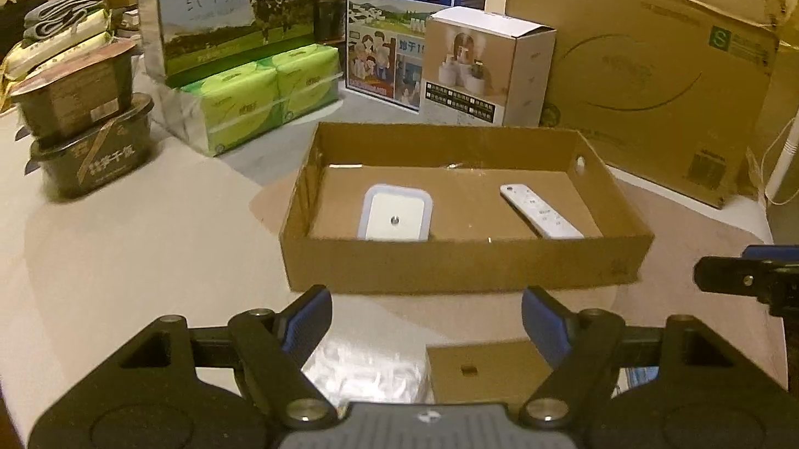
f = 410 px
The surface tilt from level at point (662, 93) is 89 degrees.
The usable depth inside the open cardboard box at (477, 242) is 6.1 centimetres.
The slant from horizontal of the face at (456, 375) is 30 degrees.
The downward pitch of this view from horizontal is 40 degrees.
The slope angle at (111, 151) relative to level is 81 degrees.
